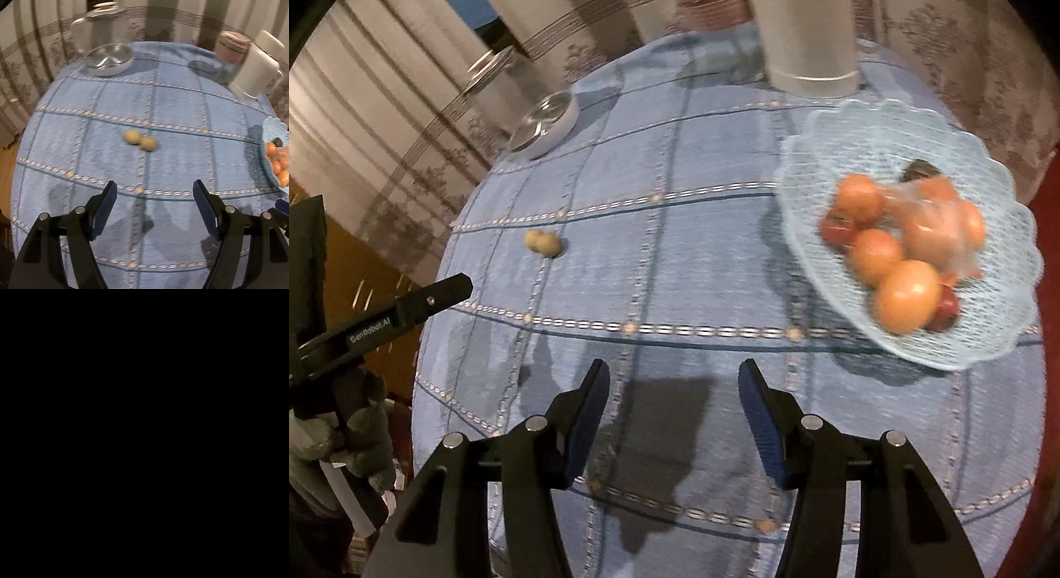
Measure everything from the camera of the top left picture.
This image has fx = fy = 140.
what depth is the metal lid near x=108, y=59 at around 33.1 cm
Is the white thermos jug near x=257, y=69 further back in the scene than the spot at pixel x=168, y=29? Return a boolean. false
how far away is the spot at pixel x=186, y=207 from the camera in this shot around 20.1 cm
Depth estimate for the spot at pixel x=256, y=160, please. around 24.2 cm
